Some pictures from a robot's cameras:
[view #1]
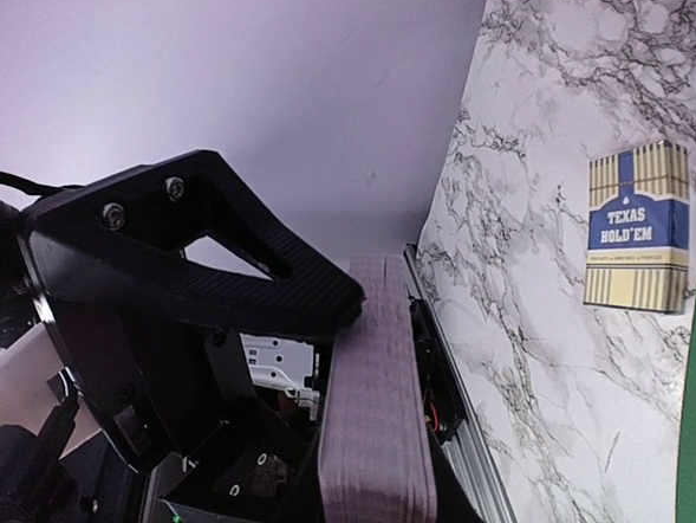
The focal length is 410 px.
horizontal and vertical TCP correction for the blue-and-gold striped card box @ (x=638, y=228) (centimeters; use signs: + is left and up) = (-14.4, 1.0)
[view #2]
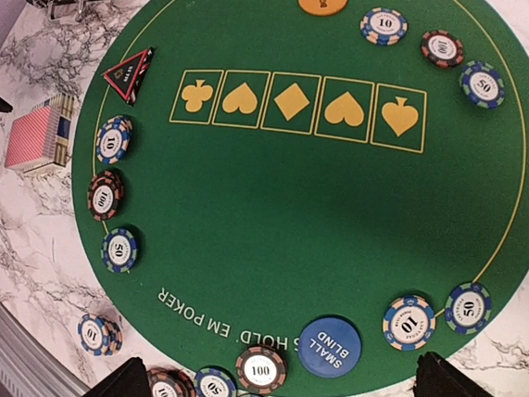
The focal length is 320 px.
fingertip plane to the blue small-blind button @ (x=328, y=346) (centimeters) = 9.9
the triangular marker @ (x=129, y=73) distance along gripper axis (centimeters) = 25.9
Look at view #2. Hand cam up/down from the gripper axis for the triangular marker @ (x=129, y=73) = up
